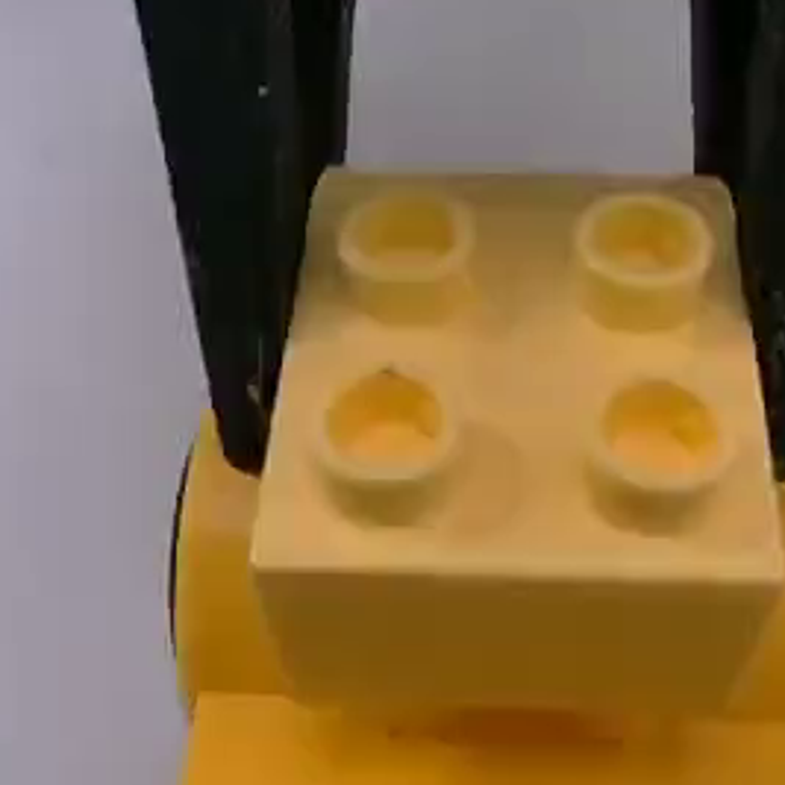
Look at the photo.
Does the pale yellow block measure less than 4.5 centimetres from side to side? (yes/no) Answer: yes
How far into the scene is the pale yellow block, counting from the camera, in cm? Leave out the unit. Answer: 7.4
